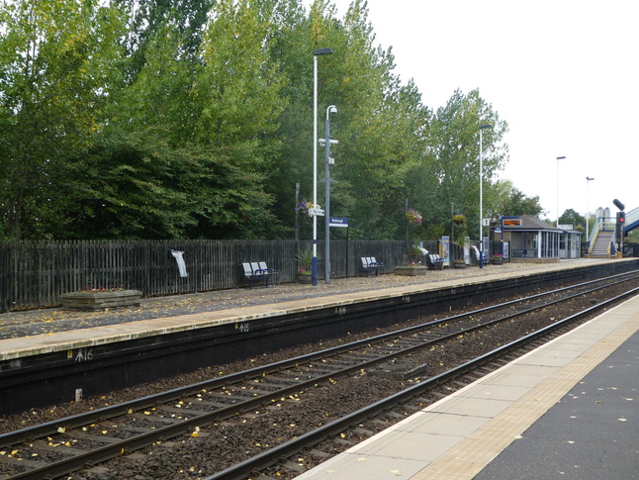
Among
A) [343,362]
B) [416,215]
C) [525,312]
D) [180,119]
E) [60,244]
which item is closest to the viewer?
[343,362]

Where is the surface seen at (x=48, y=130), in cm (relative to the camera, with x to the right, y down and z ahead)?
(-747, -303, 1772)

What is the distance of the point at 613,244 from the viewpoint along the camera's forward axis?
69438 mm

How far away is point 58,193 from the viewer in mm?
19500

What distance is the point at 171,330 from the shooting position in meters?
10.5

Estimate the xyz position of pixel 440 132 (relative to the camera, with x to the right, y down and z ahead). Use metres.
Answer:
(10.93, -9.73, 57.84)

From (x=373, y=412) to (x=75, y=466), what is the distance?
3.62 meters

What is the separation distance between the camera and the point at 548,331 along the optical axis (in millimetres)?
16000

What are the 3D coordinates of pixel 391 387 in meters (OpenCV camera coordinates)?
(1.09, 2.24, 9.77)

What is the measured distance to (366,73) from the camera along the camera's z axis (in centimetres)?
4231

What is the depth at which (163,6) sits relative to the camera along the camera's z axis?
36.7 metres

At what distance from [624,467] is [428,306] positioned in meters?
15.1

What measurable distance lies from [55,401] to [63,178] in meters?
12.4

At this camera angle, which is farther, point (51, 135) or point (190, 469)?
point (51, 135)

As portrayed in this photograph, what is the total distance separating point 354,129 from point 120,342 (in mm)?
31663

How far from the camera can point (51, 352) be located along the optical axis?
8547 mm

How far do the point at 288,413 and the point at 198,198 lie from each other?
53.7 ft

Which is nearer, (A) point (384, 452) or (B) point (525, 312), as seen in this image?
(A) point (384, 452)

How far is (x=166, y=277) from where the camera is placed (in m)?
20.4

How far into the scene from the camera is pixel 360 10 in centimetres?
4478

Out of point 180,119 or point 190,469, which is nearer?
point 190,469

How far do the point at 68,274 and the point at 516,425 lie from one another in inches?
532

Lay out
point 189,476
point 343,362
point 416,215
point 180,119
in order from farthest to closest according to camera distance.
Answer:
point 416,215 → point 180,119 → point 343,362 → point 189,476
